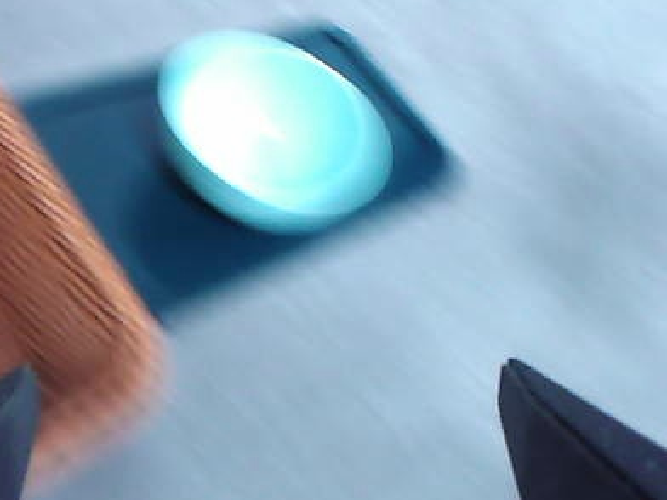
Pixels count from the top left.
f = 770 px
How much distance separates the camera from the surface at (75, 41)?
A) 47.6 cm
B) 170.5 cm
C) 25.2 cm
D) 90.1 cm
A) 47.6 cm

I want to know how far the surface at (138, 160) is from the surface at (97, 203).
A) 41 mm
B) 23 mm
A) 41 mm

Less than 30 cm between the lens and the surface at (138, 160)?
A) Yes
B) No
B) No

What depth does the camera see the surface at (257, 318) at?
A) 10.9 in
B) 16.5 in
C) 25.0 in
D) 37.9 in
B) 16.5 in

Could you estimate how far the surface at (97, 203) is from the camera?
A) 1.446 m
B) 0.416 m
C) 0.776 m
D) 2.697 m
B) 0.416 m

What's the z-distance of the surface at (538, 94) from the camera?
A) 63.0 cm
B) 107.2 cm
A) 63.0 cm

